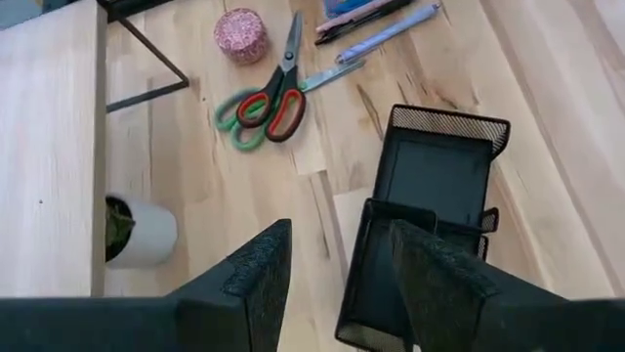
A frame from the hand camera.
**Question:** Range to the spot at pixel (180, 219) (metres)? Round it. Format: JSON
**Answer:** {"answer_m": 0.38}

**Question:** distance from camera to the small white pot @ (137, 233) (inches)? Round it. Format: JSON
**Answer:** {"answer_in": 12}

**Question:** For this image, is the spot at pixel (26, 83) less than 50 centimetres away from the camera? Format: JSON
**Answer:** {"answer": true}

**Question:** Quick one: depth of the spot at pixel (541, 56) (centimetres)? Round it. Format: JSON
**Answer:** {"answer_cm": 34}

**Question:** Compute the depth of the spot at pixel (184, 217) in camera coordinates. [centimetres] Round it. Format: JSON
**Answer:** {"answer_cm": 38}

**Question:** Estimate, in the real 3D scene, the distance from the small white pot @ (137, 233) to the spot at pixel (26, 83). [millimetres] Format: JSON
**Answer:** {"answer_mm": 167}

